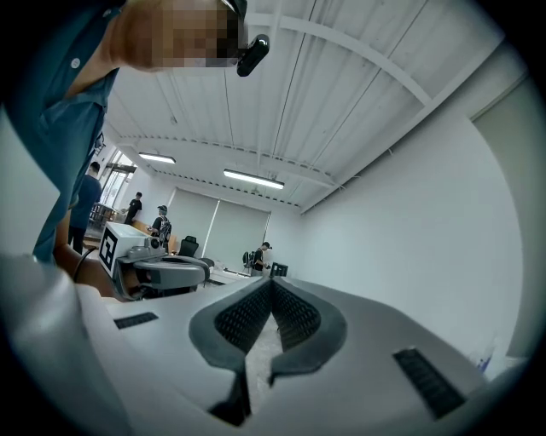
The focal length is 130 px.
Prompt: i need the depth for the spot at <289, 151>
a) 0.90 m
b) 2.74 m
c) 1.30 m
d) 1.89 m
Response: d

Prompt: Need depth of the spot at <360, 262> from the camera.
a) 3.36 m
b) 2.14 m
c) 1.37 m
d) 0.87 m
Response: c

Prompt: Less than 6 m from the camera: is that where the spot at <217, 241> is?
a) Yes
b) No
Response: a

